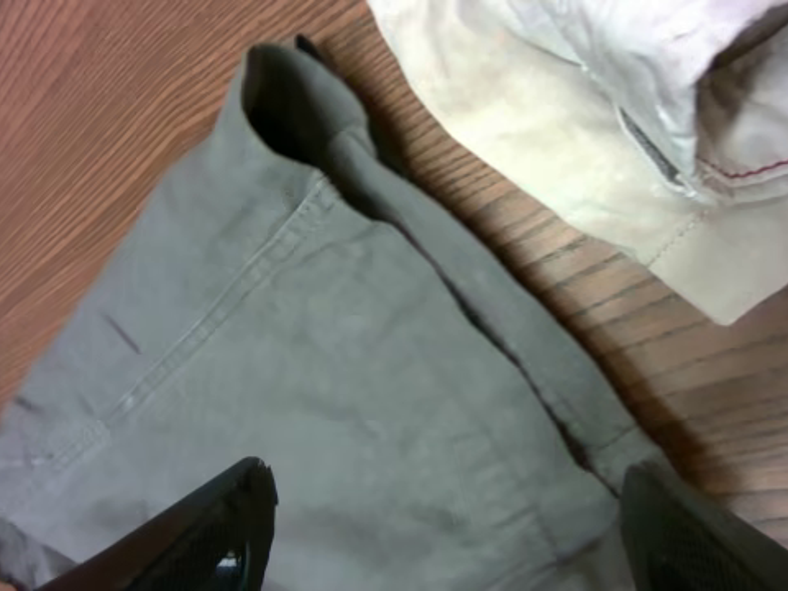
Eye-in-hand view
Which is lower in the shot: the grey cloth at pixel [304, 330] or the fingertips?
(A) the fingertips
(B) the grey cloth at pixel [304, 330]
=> (A)
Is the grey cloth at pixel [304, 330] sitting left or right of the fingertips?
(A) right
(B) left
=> (B)
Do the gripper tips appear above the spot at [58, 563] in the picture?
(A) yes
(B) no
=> (A)
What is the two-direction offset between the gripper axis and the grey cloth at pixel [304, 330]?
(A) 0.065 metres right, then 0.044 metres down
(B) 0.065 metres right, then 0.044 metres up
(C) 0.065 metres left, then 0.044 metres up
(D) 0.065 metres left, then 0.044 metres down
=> (D)
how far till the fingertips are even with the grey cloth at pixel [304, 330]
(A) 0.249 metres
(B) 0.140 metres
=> (B)
